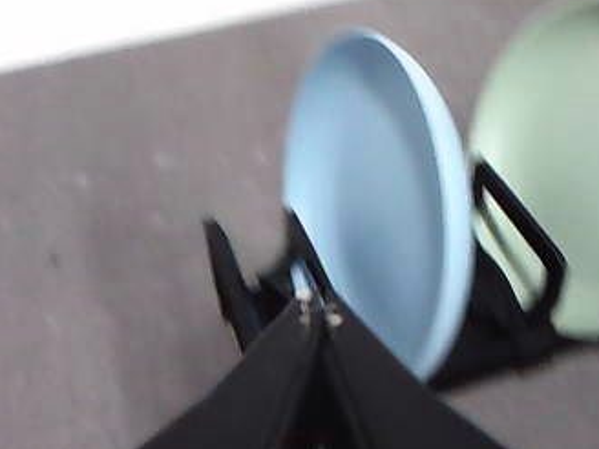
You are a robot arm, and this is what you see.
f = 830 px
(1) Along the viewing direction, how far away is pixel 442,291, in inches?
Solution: Around 15.0 inches.
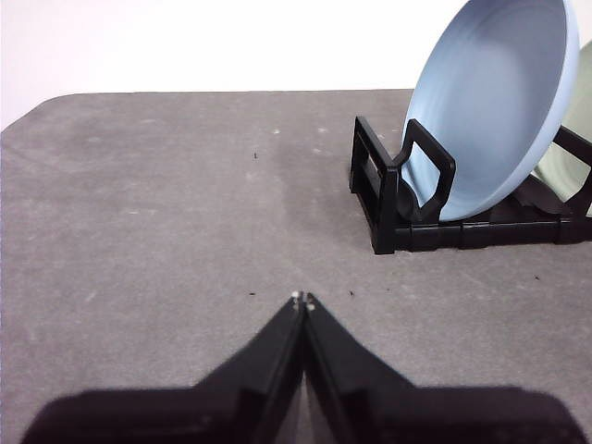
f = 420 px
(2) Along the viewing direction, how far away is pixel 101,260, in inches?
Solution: Around 13.0 inches.
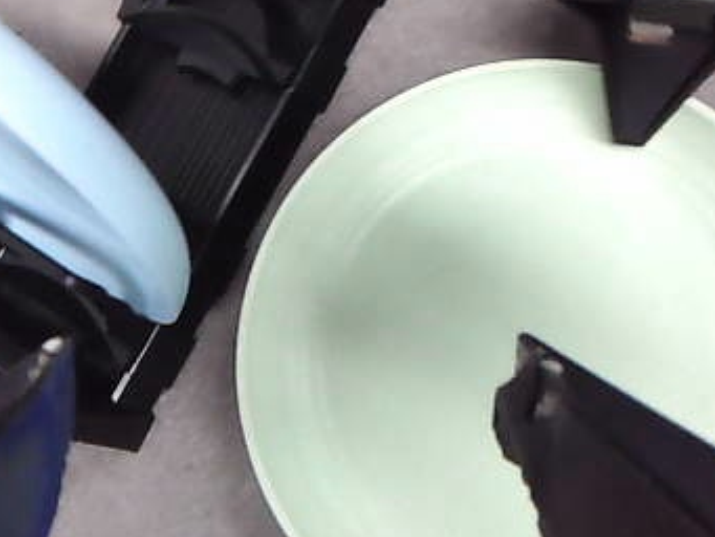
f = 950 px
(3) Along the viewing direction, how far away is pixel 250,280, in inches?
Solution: Around 14.7 inches.
